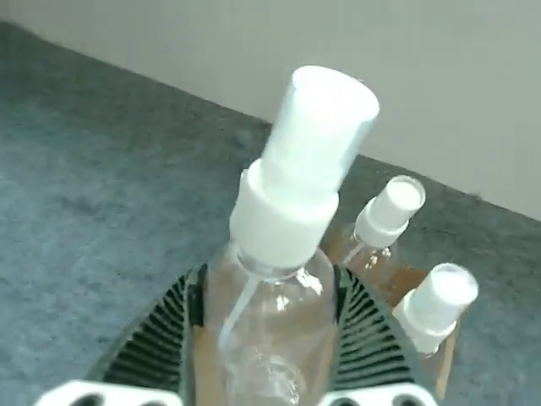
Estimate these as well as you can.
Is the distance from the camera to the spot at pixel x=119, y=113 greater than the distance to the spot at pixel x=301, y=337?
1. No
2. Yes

2

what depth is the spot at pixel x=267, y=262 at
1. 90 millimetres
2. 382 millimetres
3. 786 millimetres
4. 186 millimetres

1

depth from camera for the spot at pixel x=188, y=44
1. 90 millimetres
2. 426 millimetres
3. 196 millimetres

2

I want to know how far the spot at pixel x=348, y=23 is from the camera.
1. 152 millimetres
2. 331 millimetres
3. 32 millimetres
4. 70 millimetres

2

